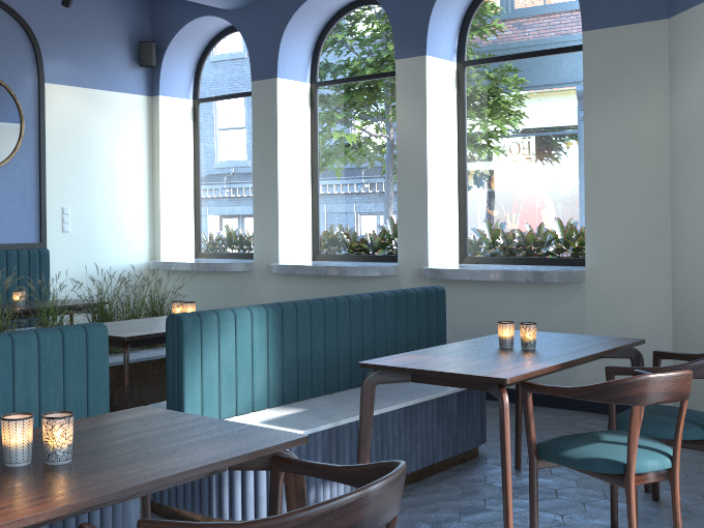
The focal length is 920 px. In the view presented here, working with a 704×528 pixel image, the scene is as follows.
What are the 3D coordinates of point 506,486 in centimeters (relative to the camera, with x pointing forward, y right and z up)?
(350, 57, -83)

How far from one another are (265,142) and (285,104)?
1.29 feet

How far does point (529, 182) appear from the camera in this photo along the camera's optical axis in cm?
735

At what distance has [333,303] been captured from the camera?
15.9ft

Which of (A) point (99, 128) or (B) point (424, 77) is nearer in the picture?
(B) point (424, 77)

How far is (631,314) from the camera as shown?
21.0ft

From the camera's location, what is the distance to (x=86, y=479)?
2115 millimetres

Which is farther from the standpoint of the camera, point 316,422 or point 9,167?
point 9,167

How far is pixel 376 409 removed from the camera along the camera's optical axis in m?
4.45

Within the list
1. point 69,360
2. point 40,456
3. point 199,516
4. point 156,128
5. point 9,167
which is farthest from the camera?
point 156,128

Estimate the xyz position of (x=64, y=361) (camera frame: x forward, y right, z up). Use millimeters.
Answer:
(3516, -1111, -379)

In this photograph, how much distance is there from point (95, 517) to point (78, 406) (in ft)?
1.82

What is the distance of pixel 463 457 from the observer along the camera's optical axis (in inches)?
205

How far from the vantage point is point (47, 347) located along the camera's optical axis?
3.45 meters

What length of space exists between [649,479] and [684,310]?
279 centimetres

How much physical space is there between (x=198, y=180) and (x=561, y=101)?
4.08 m

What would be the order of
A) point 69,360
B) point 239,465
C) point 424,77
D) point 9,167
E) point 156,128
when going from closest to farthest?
point 239,465 → point 69,360 → point 424,77 → point 9,167 → point 156,128

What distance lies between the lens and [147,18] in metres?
9.21

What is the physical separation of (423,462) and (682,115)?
2.90m

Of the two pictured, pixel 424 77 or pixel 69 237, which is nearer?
pixel 424 77

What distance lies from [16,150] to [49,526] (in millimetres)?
5705

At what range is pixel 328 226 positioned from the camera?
28.2 feet

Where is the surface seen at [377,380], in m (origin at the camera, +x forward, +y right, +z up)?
(3.91, 0.11, -0.49)
